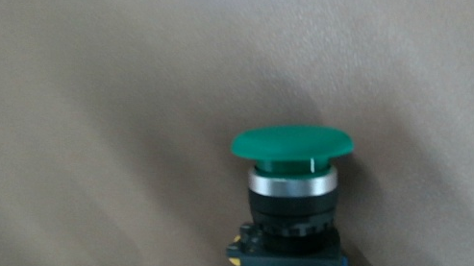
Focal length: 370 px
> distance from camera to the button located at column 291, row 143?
4.3 inches.
